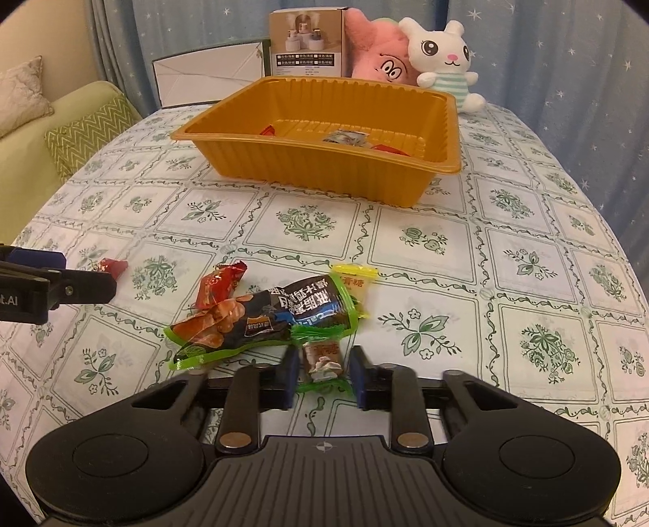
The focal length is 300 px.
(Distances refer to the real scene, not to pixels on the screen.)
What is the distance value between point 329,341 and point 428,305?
0.246ft

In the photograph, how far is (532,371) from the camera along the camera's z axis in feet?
0.504

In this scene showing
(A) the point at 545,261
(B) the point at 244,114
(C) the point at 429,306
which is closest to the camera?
(C) the point at 429,306

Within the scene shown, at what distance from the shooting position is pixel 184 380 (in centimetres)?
8.1

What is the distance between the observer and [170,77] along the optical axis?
1.541 ft

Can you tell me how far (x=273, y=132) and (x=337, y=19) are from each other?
293 millimetres

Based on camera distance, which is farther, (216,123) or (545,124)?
(545,124)

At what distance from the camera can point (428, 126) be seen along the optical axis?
33.1cm

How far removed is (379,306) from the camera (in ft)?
0.632

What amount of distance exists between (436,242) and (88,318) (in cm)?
28.9

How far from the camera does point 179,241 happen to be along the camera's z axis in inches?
9.49

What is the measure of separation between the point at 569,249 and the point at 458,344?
17.9 centimetres

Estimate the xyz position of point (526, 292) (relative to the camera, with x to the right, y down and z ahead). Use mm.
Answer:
(155, 9, 195)

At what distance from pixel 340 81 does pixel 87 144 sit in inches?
42.64

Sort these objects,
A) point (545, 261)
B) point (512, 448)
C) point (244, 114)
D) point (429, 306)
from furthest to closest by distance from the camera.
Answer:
point (244, 114) → point (545, 261) → point (429, 306) → point (512, 448)

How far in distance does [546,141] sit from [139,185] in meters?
0.870

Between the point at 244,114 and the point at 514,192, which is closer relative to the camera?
the point at 514,192

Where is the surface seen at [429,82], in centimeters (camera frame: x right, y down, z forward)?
(17.1, -32.0, 39.4)

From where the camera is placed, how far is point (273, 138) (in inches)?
8.90

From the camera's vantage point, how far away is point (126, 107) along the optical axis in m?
0.920

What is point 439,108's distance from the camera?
1.005 ft

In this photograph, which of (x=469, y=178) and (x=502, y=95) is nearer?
(x=469, y=178)

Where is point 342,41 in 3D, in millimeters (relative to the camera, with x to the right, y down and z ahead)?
(31, -412, 402)
